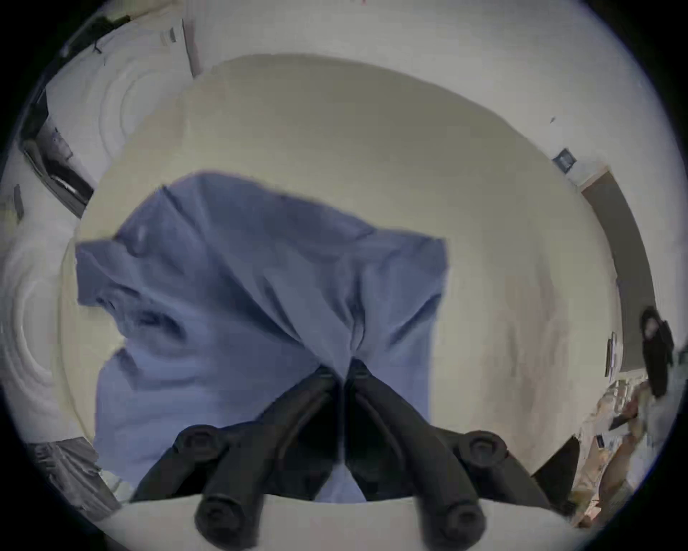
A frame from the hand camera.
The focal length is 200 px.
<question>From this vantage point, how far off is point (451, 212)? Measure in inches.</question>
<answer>Roughly 9.0 inches</answer>
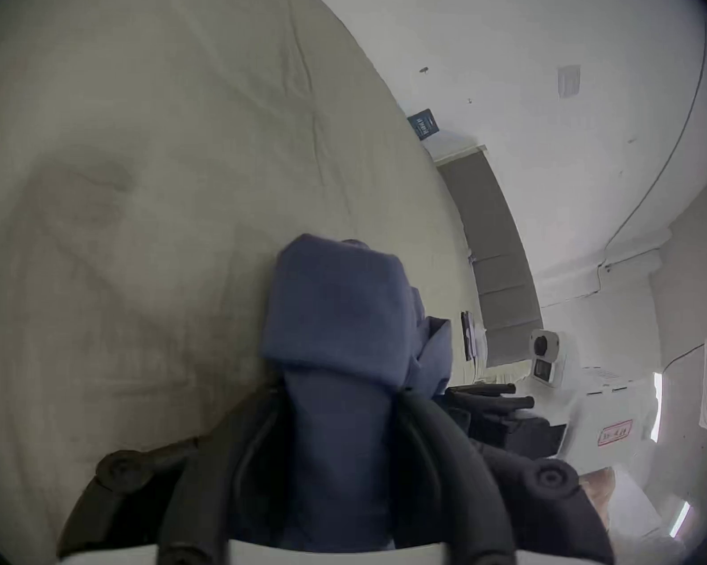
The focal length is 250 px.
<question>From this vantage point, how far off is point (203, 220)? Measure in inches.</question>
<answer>Roughly 3.5 inches</answer>
